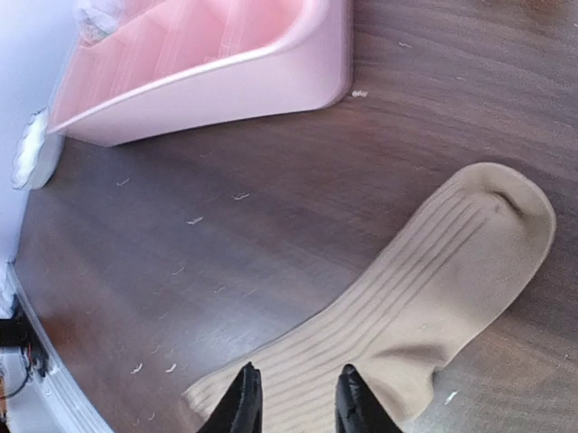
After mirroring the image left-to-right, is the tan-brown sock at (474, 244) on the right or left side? Left.
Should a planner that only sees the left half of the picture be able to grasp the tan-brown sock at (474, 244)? No.
